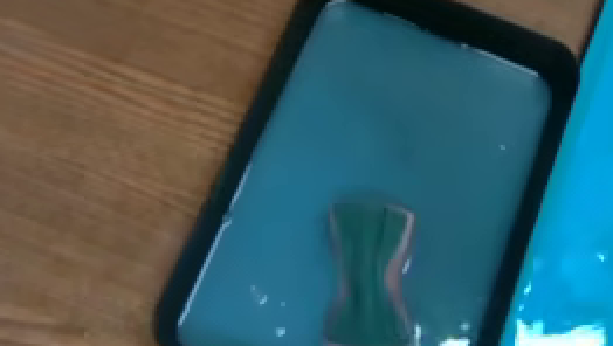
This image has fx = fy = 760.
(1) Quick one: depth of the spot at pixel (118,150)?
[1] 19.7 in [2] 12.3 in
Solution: [1]
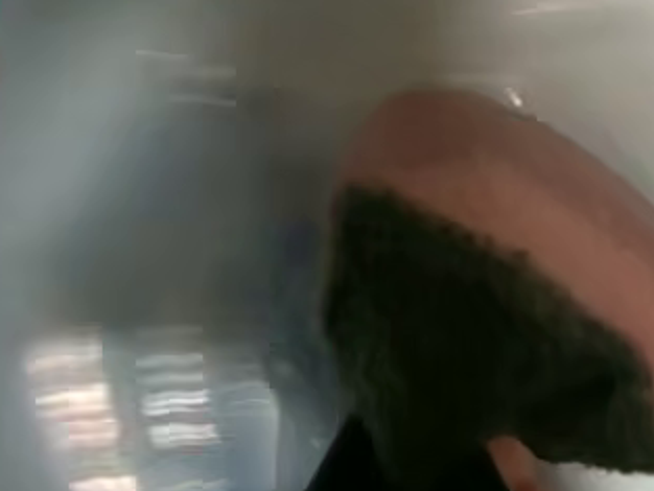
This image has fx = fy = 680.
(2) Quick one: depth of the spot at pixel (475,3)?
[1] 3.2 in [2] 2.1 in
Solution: [1]
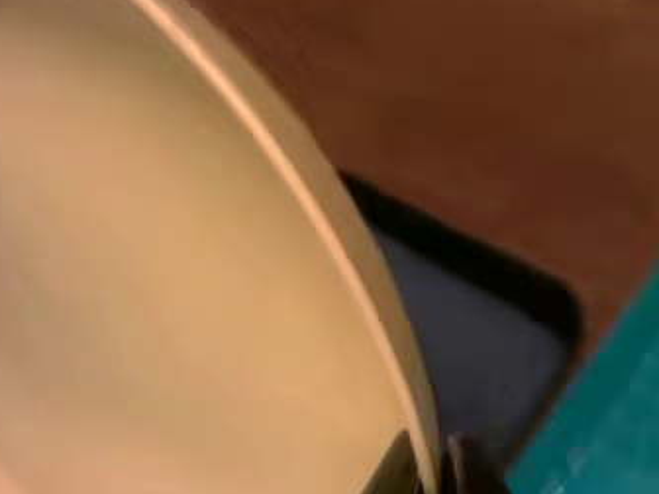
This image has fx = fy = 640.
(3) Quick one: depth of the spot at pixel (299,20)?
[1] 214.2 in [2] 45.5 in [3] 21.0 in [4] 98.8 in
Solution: [3]
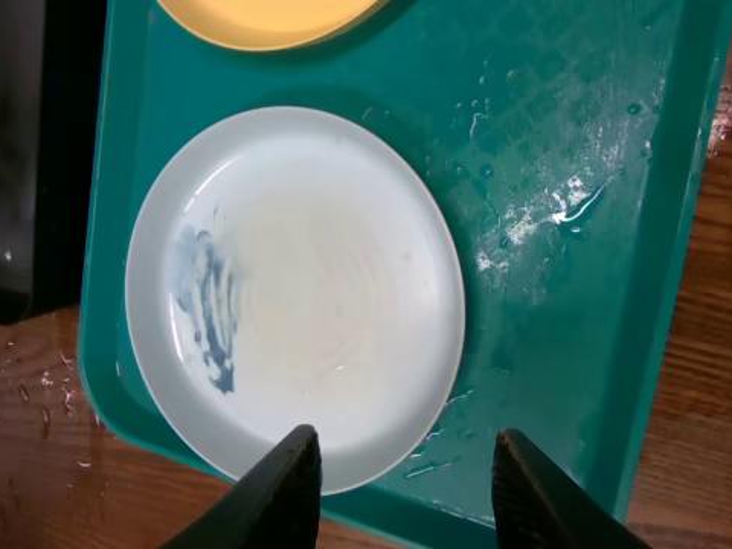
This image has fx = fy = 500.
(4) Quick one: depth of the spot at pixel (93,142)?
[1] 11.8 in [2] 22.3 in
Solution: [1]
